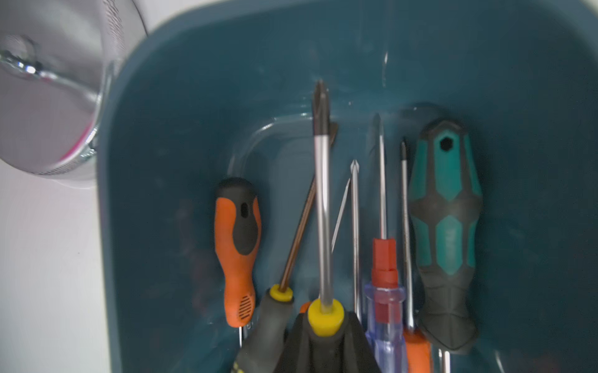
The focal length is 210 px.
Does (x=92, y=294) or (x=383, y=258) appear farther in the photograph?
(x=92, y=294)

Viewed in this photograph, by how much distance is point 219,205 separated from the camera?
0.382ft

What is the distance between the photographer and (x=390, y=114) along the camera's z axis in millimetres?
113

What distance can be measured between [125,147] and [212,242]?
65 mm

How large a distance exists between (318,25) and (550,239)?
0.344 feet

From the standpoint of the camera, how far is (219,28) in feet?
0.211

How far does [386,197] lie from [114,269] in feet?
0.414

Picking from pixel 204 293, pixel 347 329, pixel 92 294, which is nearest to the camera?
pixel 347 329

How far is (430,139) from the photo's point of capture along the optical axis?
100mm

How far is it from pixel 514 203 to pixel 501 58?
5.5 cm

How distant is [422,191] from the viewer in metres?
0.103

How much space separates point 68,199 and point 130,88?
18.1cm

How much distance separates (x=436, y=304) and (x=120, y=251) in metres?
0.142

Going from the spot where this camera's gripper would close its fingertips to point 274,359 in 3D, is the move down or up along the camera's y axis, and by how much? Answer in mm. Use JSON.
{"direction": "down", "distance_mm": 36}

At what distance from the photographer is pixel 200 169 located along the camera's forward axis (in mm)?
111

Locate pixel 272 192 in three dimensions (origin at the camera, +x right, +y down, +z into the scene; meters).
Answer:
(-0.026, -0.003, 0.133)

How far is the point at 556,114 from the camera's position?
6.4cm

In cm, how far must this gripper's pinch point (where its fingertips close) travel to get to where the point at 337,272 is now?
3.7

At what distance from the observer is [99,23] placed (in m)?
0.126

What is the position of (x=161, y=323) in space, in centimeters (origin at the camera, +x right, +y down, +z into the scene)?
(-7.2, 5.6, 9.8)

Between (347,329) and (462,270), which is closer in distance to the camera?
(347,329)

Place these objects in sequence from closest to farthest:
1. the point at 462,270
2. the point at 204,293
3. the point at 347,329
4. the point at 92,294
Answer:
the point at 347,329 → the point at 462,270 → the point at 204,293 → the point at 92,294

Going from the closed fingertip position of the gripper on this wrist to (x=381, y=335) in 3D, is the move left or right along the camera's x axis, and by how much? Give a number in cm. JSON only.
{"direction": "right", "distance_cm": 3.5}

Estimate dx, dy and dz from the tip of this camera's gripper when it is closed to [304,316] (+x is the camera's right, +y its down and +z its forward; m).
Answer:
(-0.004, -0.007, -0.013)

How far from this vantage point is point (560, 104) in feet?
0.204

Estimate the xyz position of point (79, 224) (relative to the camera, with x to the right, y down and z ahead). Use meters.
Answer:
(-0.196, 0.021, 0.174)
